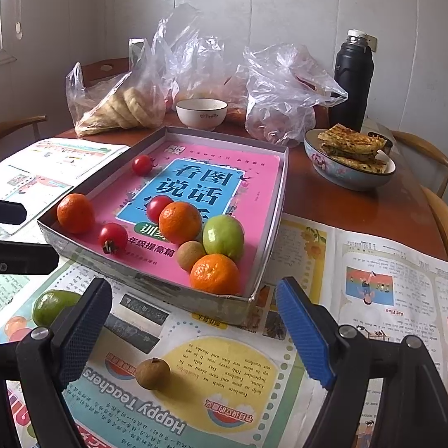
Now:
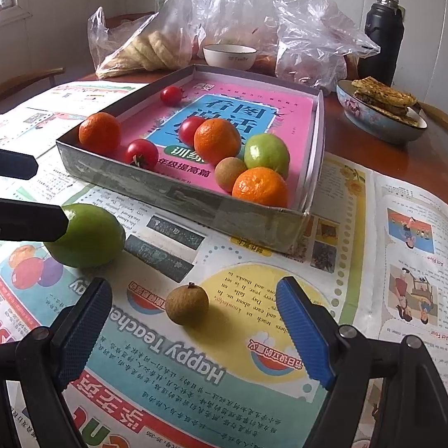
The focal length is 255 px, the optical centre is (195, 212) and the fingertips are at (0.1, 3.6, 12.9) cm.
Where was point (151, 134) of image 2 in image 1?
[123, 209]
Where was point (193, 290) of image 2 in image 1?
[156, 364]
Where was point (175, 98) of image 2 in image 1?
[146, 168]
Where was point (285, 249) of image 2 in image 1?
[238, 322]
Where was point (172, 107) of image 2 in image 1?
[144, 177]
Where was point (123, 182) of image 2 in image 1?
[97, 264]
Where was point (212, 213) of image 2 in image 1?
[174, 294]
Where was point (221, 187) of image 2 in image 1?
[183, 268]
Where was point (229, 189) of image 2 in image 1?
[188, 273]
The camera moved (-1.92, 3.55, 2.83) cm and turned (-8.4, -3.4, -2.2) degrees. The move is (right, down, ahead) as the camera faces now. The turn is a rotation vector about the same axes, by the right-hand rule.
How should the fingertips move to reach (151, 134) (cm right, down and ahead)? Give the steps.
Match in image 1: (123, 209)
Lens distortion: too large to triangulate
Estimated depth: about 26.7 cm
Right of the camera: about -4.8 cm
Down from the camera: about -8.5 cm
From the fingertips = (right, down, depth) - fingertips = (-4.8, -8.5, 26.7) - (0.1, 3.6, 12.9) = (-4.9, -12.1, 13.8) cm
Would the fingertips close on that exact spot? no
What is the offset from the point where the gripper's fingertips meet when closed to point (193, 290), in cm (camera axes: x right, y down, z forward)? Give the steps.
Match in image 1: (156, 364)
Lens distortion: too large to triangulate
Estimated depth: about 13.0 cm
Right of the camera: about -0.1 cm
Down from the camera: about 4.2 cm
From the fingertips = (right, down, depth) - fingertips = (-0.1, 4.2, 13.0) - (0.1, 3.6, 12.9) = (-0.2, 0.6, 0.1) cm
Would the fingertips close on that exact spot? yes
